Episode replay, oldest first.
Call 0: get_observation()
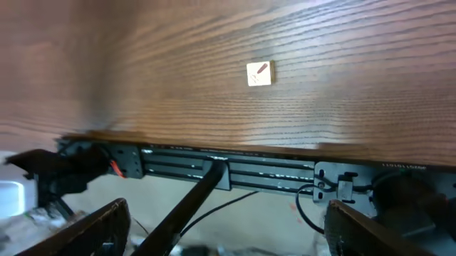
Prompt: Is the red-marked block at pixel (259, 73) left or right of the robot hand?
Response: Right.

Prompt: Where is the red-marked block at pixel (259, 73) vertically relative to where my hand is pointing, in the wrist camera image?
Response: 1.0 cm up.

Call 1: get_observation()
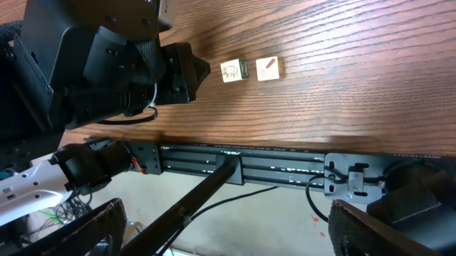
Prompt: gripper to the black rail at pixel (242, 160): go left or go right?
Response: Right.

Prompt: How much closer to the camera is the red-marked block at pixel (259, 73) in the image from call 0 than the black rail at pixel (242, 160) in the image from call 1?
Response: 8.2 cm.

